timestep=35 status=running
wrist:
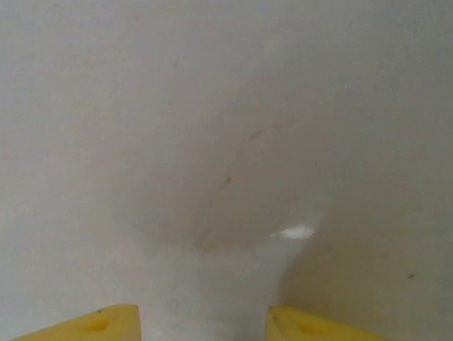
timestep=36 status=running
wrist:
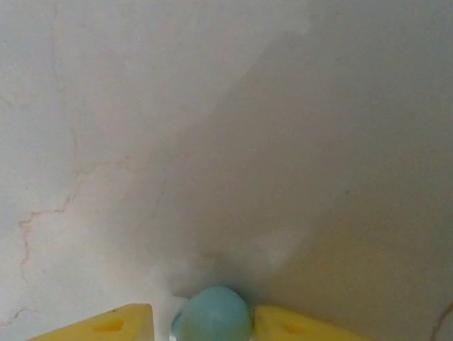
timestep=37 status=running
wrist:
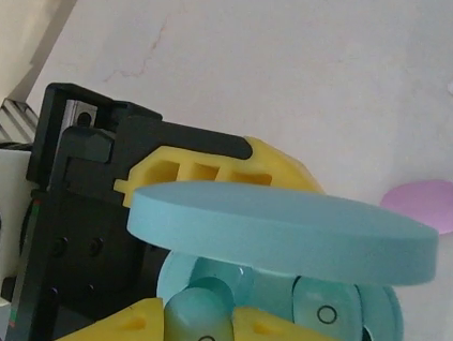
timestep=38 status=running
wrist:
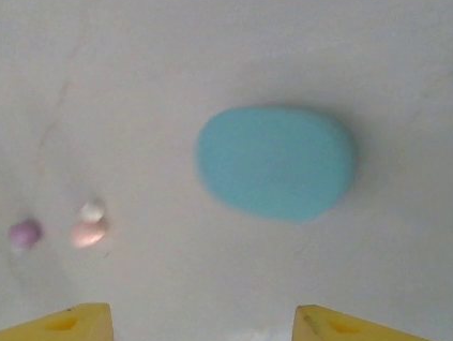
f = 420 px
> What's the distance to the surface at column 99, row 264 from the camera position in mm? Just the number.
248
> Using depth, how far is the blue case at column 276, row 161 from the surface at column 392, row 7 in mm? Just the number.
65
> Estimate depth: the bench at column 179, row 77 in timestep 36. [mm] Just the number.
70
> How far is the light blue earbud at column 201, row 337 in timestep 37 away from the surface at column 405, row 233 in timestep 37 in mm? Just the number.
42
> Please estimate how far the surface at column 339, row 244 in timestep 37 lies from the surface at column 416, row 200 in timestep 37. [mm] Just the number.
284
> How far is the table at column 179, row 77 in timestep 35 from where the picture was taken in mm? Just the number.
79
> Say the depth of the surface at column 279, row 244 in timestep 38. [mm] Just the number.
186
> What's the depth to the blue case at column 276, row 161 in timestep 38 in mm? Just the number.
153
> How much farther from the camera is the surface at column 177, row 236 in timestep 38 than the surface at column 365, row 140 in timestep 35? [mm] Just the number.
142
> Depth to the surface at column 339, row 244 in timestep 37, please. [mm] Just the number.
64
